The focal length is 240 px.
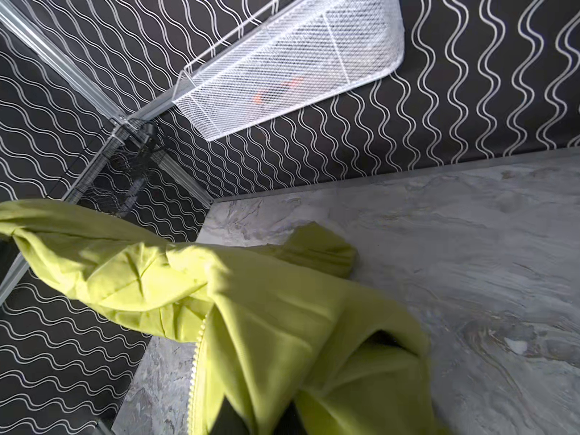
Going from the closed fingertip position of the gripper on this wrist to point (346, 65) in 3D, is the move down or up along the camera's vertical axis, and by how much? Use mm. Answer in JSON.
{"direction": "up", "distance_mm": 240}

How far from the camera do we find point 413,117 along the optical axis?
0.532m

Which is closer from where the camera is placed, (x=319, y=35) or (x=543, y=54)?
(x=319, y=35)

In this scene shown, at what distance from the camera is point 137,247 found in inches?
7.97

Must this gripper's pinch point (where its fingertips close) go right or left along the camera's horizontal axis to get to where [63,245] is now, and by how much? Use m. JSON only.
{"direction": "left", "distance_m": 0.193}

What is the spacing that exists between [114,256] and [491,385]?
19.40 inches

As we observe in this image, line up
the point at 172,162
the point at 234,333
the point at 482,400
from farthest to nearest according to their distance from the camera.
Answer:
1. the point at 172,162
2. the point at 482,400
3. the point at 234,333

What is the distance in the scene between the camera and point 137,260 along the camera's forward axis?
0.640 ft

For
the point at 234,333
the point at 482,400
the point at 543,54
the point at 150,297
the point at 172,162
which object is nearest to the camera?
the point at 234,333

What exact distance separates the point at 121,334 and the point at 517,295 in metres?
0.925

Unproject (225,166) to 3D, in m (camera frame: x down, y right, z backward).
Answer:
(-0.165, -0.228, -0.818)

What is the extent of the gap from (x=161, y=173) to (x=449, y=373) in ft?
2.980

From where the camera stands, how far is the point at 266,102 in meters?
0.410

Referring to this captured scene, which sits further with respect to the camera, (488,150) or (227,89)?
(488,150)

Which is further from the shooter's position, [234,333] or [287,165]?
[287,165]

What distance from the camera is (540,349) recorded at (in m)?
0.375

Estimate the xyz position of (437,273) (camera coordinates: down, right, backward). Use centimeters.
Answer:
(9.2, 25.6, -47.4)

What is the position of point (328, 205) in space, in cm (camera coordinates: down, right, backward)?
(-3.0, 9.8, -66.8)

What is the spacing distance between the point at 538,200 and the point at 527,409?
11.75 inches

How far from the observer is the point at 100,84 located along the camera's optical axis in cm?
63.0

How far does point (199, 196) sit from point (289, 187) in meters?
0.402

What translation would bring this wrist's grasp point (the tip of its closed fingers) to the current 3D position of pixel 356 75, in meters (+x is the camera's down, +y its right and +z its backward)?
(-0.231, 0.103, -0.251)

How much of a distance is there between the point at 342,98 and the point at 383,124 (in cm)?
10.6

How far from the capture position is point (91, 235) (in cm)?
21.6

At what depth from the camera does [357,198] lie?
2.094 feet

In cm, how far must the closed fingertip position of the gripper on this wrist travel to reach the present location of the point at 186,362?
65.0

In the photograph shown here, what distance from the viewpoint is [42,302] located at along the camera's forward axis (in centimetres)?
53.1
